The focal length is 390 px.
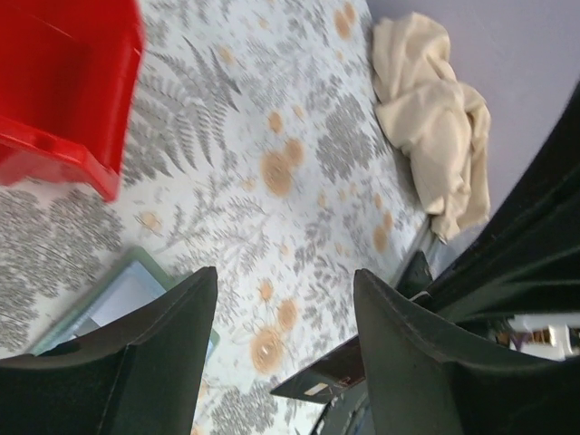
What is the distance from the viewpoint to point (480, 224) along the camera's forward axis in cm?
76.6

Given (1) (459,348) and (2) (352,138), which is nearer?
(1) (459,348)

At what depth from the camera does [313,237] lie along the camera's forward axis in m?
0.436

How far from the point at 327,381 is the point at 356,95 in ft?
1.479

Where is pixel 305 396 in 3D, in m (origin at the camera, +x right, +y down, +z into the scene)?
(0.008, 0.089, 0.192)

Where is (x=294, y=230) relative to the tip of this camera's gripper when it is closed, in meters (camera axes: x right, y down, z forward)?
(0.007, -0.006, 0.264)

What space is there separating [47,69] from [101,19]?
1.82 inches

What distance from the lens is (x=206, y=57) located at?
1.142 ft

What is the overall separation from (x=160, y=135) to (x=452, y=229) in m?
0.604

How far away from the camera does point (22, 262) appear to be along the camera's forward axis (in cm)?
22.1

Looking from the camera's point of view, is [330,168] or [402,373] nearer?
[402,373]

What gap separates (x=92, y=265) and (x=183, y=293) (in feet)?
0.566

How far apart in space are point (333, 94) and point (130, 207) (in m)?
0.323

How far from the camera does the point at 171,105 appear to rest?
313mm

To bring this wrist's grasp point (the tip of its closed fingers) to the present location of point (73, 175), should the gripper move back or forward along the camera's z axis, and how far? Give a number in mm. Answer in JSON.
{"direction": "forward", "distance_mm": 58}

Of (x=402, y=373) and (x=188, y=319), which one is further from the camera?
(x=188, y=319)

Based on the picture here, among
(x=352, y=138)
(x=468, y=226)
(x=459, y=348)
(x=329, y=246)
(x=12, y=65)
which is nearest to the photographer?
(x=459, y=348)

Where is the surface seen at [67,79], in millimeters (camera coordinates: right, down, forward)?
(-145, -90, 254)

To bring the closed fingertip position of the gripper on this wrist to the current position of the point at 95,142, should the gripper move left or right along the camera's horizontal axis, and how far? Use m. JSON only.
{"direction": "left", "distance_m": 0.108}

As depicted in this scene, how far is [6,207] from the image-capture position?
0.719 feet

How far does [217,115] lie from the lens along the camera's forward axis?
351mm

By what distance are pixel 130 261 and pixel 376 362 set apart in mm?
213

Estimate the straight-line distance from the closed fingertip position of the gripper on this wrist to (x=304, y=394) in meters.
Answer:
0.079

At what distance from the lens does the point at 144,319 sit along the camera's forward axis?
0.297 ft

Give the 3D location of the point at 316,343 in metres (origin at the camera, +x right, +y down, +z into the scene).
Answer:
(0.029, 0.135, 0.418)

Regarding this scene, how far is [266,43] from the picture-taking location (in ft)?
1.367

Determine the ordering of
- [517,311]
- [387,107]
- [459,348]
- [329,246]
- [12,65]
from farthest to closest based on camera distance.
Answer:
1. [387,107]
2. [329,246]
3. [12,65]
4. [517,311]
5. [459,348]
